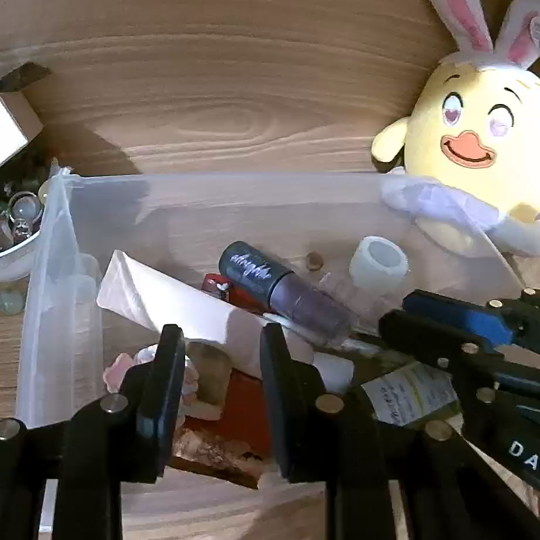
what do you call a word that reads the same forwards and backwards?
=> it's called a palindrome.
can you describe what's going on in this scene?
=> a clear plastic bin full of small odds and ends, including tubes and bottles, sits on a wood-grain surface. black gripper fingers reach in from the bottom and right edges, and there's a soft toy behind the bin. some other small items are partly visible at the left edge.
How wide is the dark-capped bottle @ (278,285) where the fingers would close on it? Measure in centimeters.
=> 2.5
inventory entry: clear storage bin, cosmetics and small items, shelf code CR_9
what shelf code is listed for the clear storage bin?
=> the shelf code listed is CR_9.
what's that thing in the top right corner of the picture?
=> it's a yellow plush toy with an orange beak and bunny ears.
How far is the yellow plush chick @ (484,147) from me, looking through this camera? Measure in centimeters.
=> 21.5
